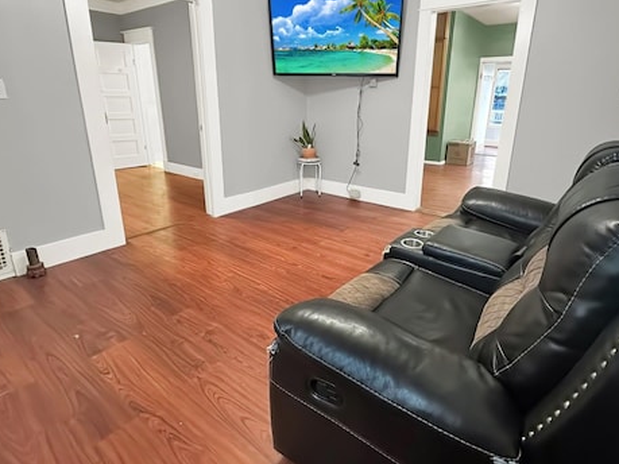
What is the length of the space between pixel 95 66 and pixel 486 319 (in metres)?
2.91

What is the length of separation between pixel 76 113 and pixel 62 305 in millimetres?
1328

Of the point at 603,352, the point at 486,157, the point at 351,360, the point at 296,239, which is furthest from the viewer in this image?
the point at 486,157

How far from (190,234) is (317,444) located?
2.50 meters

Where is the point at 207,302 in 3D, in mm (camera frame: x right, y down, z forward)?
(-615, 419, 2220)

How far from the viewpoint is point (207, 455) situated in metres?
1.34

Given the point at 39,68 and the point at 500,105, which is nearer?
the point at 39,68

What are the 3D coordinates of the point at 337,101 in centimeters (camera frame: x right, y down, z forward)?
(34, -152, 399)

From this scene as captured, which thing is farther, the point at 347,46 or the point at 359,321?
the point at 347,46

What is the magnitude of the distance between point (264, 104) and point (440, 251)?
2926mm

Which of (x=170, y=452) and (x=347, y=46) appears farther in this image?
(x=347, y=46)

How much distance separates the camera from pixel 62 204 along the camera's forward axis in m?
2.64

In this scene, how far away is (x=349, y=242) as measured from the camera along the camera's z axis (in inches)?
121

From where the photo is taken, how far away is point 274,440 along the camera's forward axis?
1.25 metres

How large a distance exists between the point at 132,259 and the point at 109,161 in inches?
30.7

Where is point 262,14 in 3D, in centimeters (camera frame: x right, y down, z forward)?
(-48, -224, 348)

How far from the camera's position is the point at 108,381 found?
1659mm

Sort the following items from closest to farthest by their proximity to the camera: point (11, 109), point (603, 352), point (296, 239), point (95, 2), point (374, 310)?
1. point (603, 352)
2. point (374, 310)
3. point (11, 109)
4. point (296, 239)
5. point (95, 2)

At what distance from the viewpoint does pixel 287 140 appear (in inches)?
165

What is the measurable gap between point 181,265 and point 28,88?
4.94ft

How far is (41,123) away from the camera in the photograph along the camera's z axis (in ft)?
7.91

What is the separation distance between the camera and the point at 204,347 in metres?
1.85

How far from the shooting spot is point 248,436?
140cm
